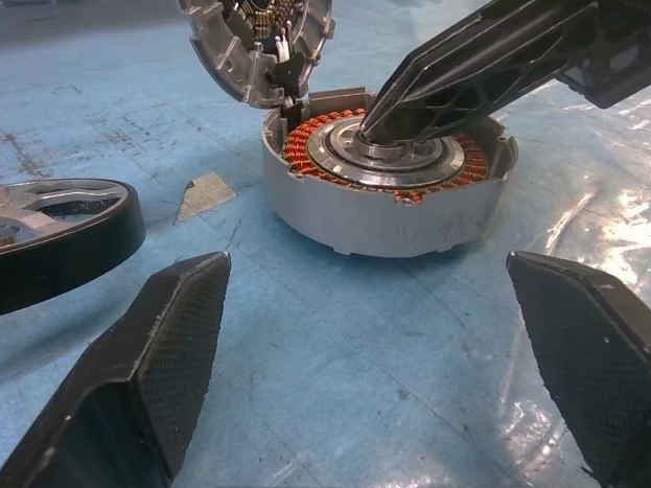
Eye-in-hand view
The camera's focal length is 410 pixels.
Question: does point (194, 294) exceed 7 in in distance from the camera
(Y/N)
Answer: N.

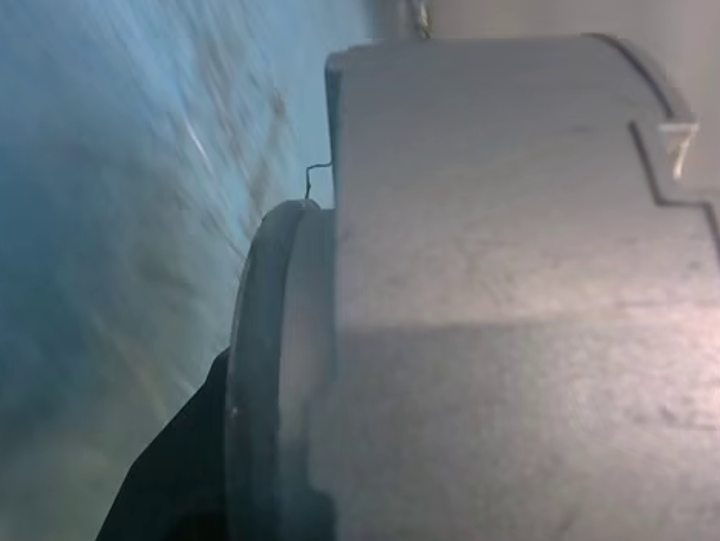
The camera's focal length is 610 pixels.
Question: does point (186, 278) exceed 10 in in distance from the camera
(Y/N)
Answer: N.

